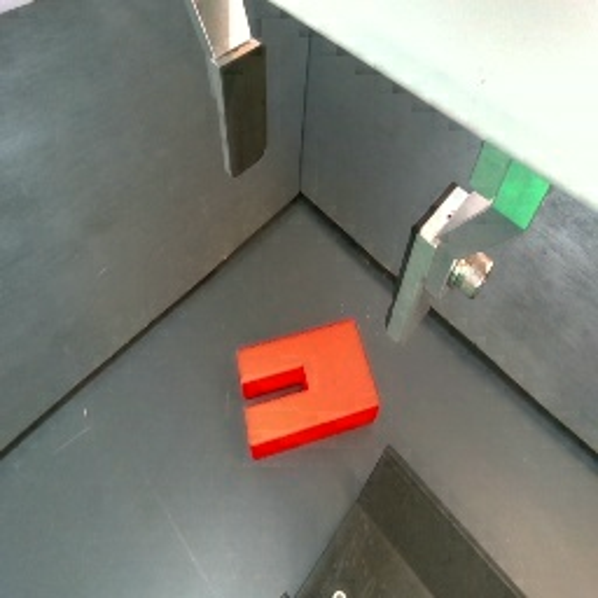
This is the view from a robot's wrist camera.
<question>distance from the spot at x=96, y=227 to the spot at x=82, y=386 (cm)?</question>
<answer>approximately 10 centimetres</answer>
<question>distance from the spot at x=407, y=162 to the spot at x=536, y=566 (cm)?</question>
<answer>approximately 26 centimetres</answer>
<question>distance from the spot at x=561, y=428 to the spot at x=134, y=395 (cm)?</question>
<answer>approximately 35 centimetres</answer>
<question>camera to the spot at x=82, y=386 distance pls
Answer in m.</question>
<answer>approximately 0.31 metres</answer>
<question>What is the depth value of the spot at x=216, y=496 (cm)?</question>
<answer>approximately 27 centimetres</answer>
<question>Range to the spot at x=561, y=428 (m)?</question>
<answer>approximately 0.29 metres</answer>
